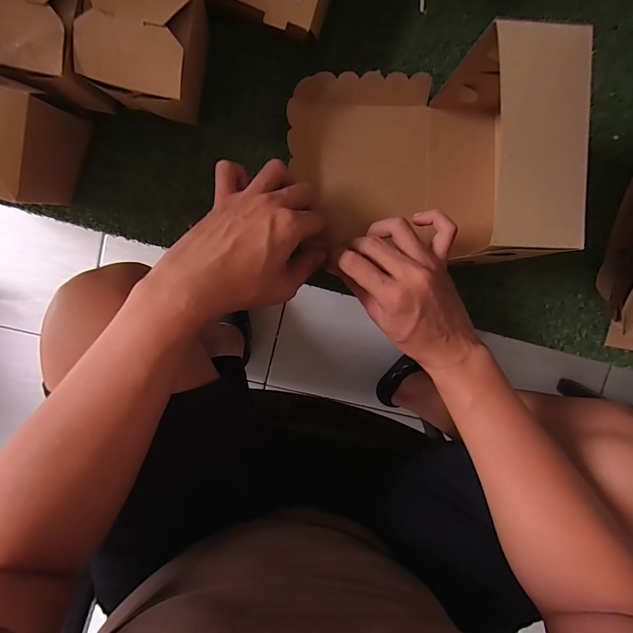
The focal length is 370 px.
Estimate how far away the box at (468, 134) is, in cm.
32.8
